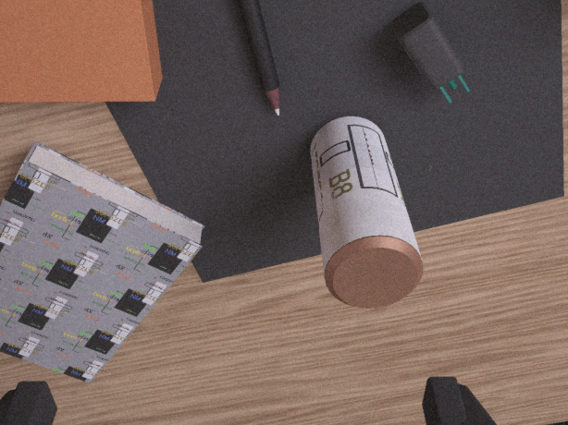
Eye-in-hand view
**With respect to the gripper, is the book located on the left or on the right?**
left

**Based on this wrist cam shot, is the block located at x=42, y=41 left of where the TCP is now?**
yep

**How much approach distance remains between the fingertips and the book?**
about 10in

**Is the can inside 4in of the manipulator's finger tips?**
nope

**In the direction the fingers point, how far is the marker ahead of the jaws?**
about 11in

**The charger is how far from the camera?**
about 14in

